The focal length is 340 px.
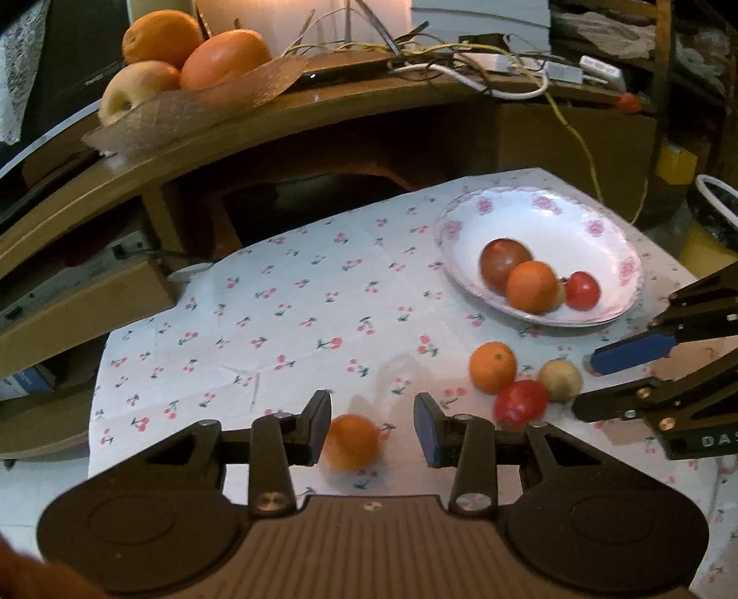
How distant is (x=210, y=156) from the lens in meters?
0.25

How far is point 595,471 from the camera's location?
0.198 ft

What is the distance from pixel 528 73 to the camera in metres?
0.33

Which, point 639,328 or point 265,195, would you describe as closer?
point 639,328

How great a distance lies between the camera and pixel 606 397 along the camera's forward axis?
0.14 m

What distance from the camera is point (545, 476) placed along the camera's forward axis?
0.06 m

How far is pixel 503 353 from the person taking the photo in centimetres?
19.4

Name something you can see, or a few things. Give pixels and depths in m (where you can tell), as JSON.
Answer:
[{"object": "mandarin", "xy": [492, 366], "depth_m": 0.191}, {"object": "bin", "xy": [719, 216]}, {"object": "cherry-print cloth", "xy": [300, 322], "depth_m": 0.258}, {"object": "tan fruit", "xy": [560, 378], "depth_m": 0.178}, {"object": "small orange", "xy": [351, 441], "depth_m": 0.162}, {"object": "red tomato", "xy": [521, 403], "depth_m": 0.170}]

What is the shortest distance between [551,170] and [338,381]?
43.1 cm

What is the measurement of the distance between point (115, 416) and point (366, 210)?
12.37 inches

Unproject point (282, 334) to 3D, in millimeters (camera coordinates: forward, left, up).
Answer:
(252, 66, -12)

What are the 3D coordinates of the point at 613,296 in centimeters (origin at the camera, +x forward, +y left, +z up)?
(22.1, -19.1, 1.8)

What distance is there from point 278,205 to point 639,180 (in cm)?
67.8

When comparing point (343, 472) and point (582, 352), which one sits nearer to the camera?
point (343, 472)

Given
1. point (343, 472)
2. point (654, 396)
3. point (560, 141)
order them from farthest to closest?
point (560, 141) > point (343, 472) > point (654, 396)

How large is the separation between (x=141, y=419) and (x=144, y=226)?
0.19 m

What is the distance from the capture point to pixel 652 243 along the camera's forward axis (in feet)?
0.92

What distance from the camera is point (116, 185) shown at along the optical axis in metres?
0.21
